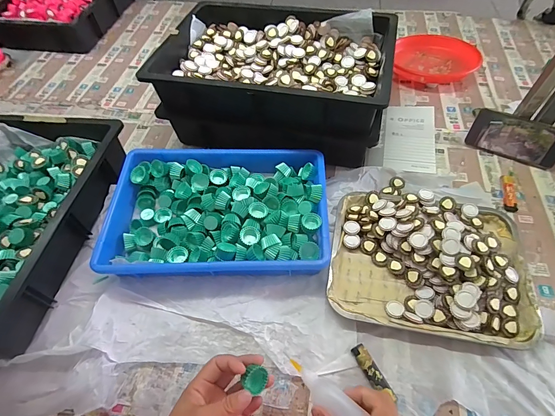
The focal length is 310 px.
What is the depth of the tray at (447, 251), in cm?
51.2
